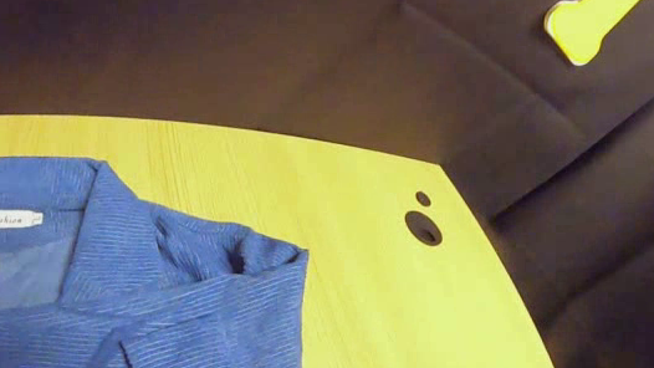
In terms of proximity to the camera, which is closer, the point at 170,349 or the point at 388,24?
the point at 170,349

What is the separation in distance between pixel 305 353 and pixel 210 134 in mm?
260

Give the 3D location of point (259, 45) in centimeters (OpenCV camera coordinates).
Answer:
(-5.3, -13.8, 32.2)

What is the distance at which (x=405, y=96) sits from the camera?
416 millimetres

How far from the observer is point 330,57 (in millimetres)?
351

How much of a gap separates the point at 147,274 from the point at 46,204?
0.329 feet

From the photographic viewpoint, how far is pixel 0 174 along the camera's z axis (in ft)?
0.73

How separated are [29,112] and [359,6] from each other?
0.994 feet

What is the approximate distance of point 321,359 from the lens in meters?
0.27

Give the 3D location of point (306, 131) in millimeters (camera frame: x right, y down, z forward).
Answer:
(-22, -68, 444)

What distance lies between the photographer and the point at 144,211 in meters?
0.27

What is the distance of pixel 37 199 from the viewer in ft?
0.76

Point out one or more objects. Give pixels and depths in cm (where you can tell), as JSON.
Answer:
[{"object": "yellow wooden table", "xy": [427, 336]}, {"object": "blue striped shirt", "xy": [3, 363], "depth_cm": 13.8}, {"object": "sleeve", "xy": [226, 261], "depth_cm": 28.1}]

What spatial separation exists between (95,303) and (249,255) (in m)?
0.12

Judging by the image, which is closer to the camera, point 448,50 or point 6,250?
point 6,250

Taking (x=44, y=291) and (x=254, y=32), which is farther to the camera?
(x=254, y=32)

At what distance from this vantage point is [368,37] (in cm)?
33.5

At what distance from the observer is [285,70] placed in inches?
14.08
